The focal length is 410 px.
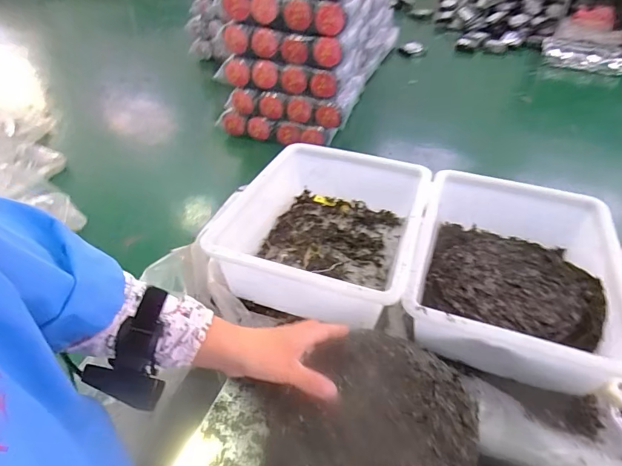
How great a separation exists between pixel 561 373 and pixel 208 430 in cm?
53.3

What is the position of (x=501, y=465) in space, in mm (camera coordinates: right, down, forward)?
(274, 335, 590)

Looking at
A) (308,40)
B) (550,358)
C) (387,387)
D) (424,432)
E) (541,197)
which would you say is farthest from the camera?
(308,40)

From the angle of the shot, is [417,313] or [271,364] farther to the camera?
[417,313]

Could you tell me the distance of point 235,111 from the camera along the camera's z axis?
2.63 m

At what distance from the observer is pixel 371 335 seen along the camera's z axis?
0.49 m

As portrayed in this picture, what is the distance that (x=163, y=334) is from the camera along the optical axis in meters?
0.38

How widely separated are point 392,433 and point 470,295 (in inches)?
10.26

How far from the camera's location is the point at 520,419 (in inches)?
20.63

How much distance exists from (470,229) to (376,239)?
0.601ft

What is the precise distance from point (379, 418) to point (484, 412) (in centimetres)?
20.6

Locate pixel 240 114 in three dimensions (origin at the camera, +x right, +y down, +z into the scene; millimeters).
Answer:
(-449, -759, 2662)

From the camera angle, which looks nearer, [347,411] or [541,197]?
[347,411]

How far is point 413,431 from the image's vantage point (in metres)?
0.40

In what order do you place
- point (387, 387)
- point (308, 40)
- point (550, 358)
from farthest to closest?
point (308, 40) → point (550, 358) → point (387, 387)

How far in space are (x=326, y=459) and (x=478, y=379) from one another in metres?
0.27

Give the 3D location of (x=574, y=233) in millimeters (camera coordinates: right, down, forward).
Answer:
(476, 1, 737)

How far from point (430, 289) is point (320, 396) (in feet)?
0.88

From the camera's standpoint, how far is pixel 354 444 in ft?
1.29

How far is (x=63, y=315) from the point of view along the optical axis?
0.990 feet

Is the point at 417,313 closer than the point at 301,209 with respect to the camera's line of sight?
Yes

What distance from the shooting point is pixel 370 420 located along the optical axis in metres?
0.41

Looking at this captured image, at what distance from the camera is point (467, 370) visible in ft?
1.85
